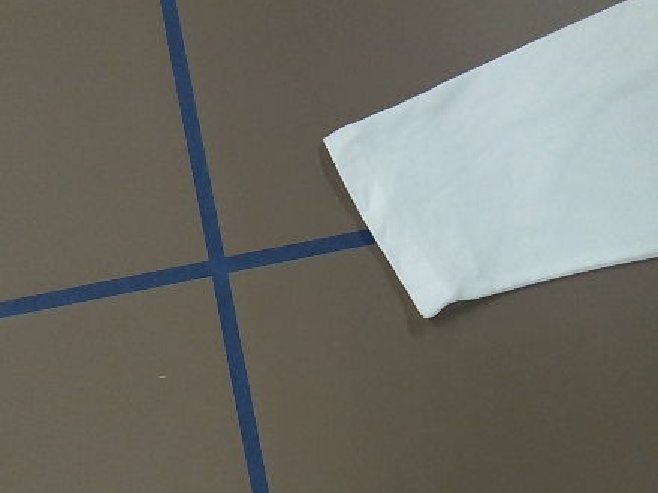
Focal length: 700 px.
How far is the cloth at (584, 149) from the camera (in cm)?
43.6
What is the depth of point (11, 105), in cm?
43.5
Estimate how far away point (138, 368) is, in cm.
42.1
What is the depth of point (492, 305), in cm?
42.0
